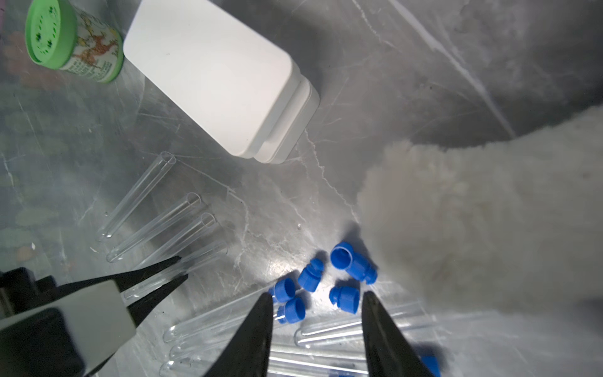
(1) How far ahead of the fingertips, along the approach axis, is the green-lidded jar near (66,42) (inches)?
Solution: 6.9 in
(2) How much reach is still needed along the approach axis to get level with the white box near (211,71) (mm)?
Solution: 89 mm
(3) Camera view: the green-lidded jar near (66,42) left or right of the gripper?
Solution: Left
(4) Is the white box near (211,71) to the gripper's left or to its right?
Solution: Left
